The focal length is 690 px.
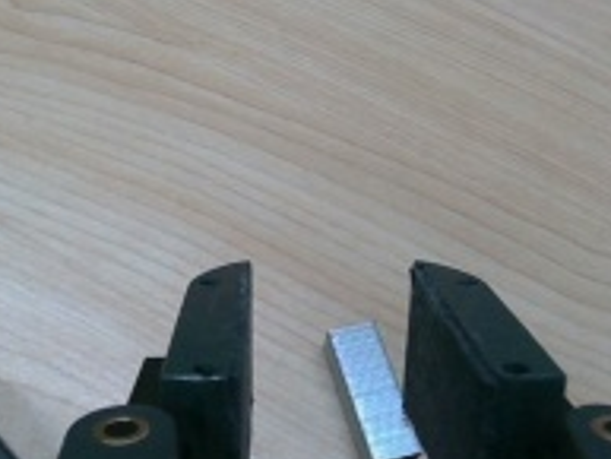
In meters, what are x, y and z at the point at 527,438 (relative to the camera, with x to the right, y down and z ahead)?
(0.024, 0.022, 0.073)

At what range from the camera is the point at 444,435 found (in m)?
0.085

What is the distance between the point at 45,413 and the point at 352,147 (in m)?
0.119

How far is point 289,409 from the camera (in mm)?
167

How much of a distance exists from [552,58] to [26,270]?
19.1 centimetres

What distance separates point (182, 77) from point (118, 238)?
0.219 ft

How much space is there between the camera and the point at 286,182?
0.209 m

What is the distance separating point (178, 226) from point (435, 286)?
0.377 feet

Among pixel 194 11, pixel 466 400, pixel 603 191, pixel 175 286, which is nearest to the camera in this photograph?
pixel 466 400

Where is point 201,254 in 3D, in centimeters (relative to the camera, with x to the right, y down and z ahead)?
(-2.9, 0.7, 19.2)

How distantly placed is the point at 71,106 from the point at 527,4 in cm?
17.1

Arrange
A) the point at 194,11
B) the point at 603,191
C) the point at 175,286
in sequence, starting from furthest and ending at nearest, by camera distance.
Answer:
the point at 194,11, the point at 603,191, the point at 175,286

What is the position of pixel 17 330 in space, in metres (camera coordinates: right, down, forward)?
(-0.075, 0.026, 0.173)

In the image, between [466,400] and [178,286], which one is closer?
[466,400]

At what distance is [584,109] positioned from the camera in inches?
9.35

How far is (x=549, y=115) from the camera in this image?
0.770 ft

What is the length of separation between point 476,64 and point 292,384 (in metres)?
0.137

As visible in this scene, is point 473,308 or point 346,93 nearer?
point 473,308

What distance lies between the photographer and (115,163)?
208 millimetres

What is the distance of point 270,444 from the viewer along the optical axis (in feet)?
0.532

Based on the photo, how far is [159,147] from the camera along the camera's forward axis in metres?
0.213

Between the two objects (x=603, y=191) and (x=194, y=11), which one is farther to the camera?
(x=194, y=11)

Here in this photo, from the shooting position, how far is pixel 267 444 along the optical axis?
0.162m
